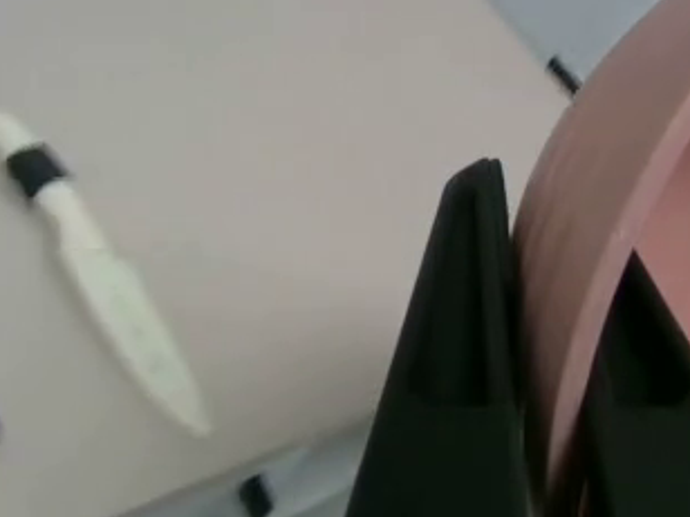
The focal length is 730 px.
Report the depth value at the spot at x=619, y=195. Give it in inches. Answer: 2.7 in.
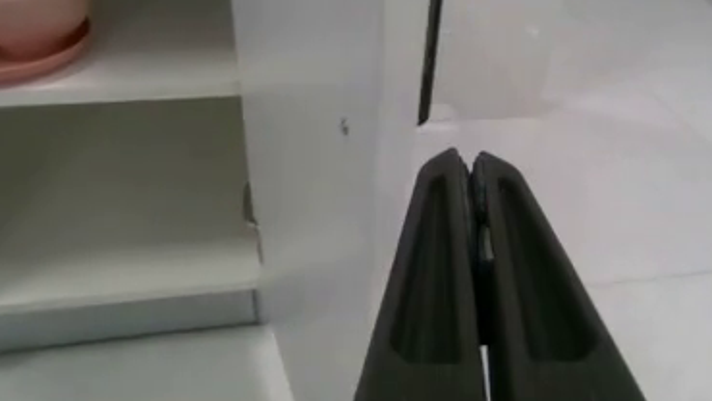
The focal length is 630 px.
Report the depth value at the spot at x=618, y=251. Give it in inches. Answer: 41.0 in.
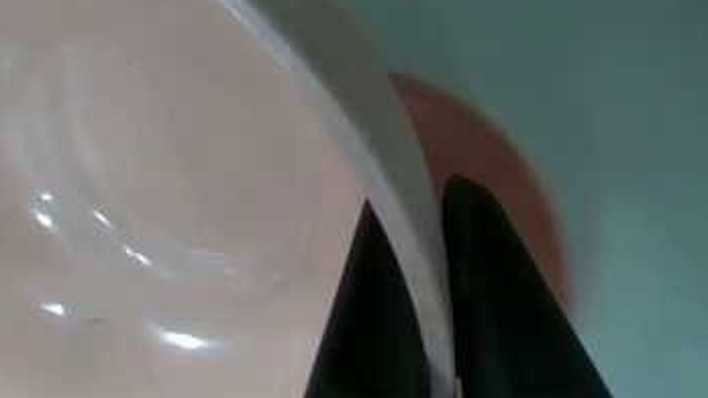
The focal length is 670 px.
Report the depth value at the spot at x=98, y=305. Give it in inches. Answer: 7.0 in.
